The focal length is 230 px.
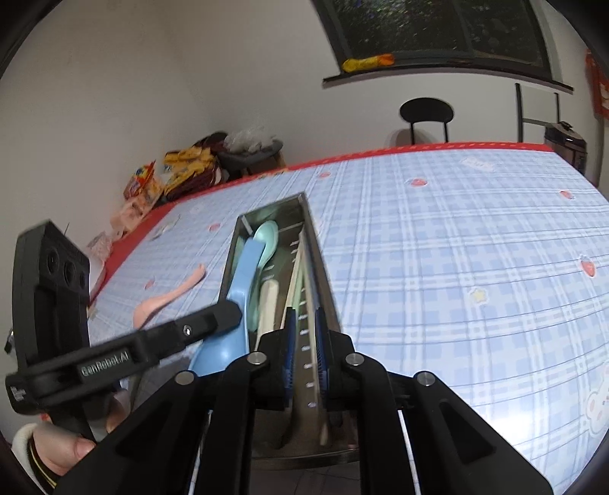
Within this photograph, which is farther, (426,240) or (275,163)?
(275,163)

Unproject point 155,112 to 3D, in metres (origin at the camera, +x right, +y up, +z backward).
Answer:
(-0.760, 0.728, -0.867)

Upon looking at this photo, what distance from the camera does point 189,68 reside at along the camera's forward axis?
95.1 centimetres

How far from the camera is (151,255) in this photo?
1.426 ft

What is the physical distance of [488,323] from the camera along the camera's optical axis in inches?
5.15

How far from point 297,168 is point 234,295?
42.0 cm

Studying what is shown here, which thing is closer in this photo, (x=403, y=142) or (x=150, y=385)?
(x=150, y=385)

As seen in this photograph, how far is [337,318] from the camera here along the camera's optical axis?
14.4 cm

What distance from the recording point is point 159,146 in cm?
91.7

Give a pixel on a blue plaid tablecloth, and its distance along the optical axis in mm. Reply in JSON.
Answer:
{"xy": [475, 236], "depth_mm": 196}

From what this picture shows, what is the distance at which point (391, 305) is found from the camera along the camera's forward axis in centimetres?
17.9

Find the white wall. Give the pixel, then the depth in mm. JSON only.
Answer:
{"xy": [160, 76], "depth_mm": 833}

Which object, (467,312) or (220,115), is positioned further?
(220,115)

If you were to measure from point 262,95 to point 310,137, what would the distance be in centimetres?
36.1

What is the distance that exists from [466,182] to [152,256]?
1.951 ft

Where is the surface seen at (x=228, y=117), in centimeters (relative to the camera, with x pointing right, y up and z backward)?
(-43.6, 79.6, -115.5)

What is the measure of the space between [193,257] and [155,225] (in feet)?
1.211

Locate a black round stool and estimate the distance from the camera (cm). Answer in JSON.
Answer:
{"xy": [426, 111], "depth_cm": 74.4}

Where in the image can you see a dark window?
(430, 28)

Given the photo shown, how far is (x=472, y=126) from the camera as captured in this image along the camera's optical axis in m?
0.833

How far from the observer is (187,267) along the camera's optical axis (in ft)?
1.108
